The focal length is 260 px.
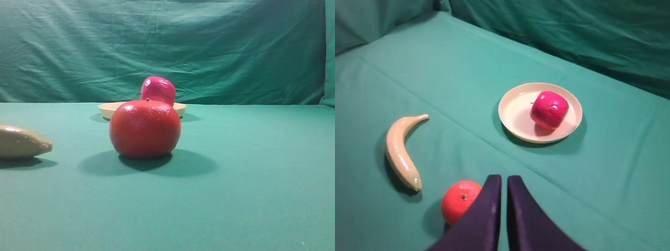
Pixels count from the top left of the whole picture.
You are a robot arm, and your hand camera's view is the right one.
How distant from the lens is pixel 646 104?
1.967 feet

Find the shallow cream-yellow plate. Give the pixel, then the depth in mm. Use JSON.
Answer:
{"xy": [515, 112], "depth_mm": 594}

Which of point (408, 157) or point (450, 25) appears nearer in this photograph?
point (408, 157)

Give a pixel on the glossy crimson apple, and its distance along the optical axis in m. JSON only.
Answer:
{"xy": [549, 109], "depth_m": 0.502}

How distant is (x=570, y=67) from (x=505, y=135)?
0.299 m

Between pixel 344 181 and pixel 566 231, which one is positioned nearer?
pixel 566 231

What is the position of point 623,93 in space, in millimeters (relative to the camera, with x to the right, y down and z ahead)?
(292, -68, 627)

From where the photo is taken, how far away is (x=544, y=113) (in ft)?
1.663

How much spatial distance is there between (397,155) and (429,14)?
2.192 feet

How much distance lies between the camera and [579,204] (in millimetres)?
445

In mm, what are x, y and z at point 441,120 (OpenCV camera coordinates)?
(-137, -1, 591)

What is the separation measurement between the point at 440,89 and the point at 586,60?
411 mm

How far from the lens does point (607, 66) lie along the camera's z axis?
697 mm

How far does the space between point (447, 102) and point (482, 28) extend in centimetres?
41.4

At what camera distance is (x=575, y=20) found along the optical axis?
2.230 ft

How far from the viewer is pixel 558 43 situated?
0.754m

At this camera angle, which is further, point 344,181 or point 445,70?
point 445,70

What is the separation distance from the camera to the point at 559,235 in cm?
7.3

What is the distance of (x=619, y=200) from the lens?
17.57 inches
